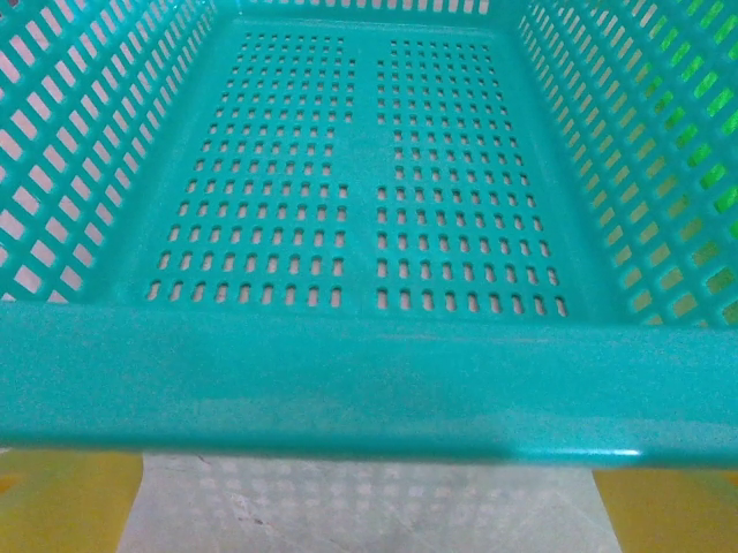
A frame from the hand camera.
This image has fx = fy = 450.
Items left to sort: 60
Q: From where this photo was taken, how far away is pixel 324,32? Measure in millimeters. Digits only.
A: 308
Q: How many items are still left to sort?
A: 60 items
Q: Report the depth value at pixel 392,61. Measure in millimeters. Digits only.
A: 288
Q: What's the camera depth reading for the teal basket @ 369,381? Measure in millimeters. Digits only.
A: 65
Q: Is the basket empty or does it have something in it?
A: The basket is empty.
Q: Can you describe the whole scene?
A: A teal plastic basket with a grid of holes in its base and sides fills most of the view. A pale greyish surface shows beneath it, with yellow shapes in the two lower corners and something bright green behind the holes on the right.
Q: Pixel 182,433 or pixel 329,214: which one is farther away from the camera?
A: pixel 329,214
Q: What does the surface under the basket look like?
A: A pale greyish surface
